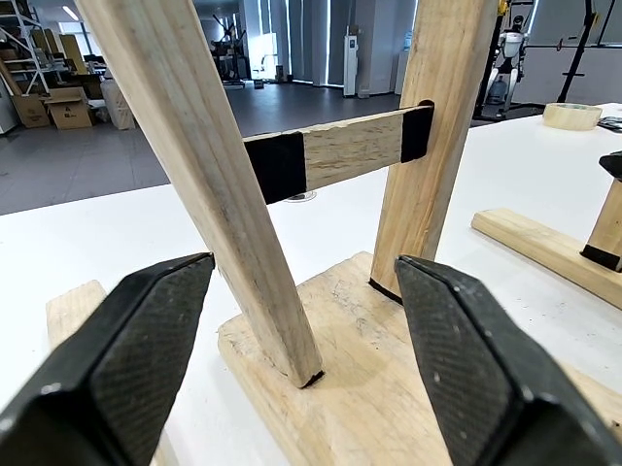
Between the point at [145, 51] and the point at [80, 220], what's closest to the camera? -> Depth-wise, of the point at [145, 51] and the point at [80, 220], the nearer is the point at [145, 51].
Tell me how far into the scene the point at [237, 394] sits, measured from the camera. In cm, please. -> The image puts the point at [237, 394] at a depth of 17.5 cm.
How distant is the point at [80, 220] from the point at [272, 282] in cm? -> The estimated distance from the point at [80, 220] to the point at [272, 282] is 35.5 cm.
